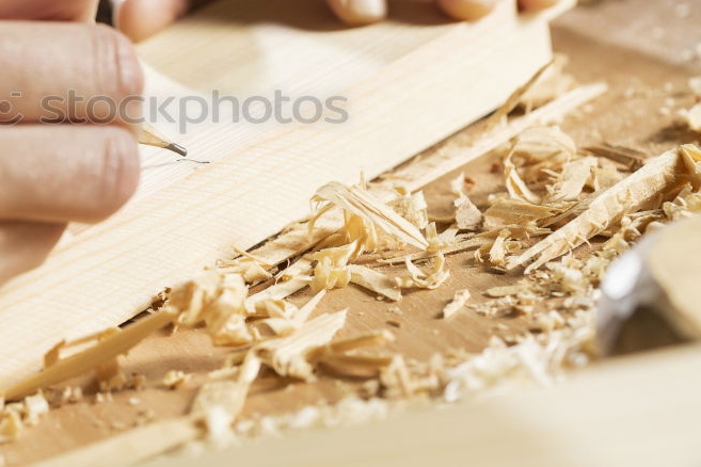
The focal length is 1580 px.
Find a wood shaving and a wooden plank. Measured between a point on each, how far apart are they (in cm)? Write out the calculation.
Wood shaving: pixel (365, 218), depth: about 48.7 cm
Wooden plank: pixel (188, 196), depth: about 48.1 cm
Gap across the image: about 5.5 cm
Depth gap = 48.7 - 48.1 = 0.6 cm
Straight-line distance = sqrt(gap across the image^2 + depth gap^2) = sqrt(5.5^2 + 0.6^2) = 5.5 cm
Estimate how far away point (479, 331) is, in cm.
44.3
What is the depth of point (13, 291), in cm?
45.0
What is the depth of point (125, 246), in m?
0.47
